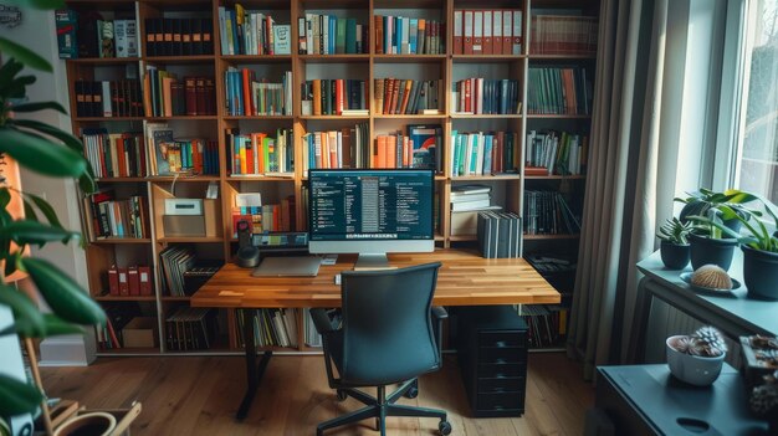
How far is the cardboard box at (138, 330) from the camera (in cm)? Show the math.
Edges: (121, 334), (156, 334)
True span: about 21.9 cm
Span in pixels = 156 - 121 = 35 px
Focal length: about 520 px
Distance = focal length * true span / span in pixels = 520 * 21.9 / 35 = 325.4 cm
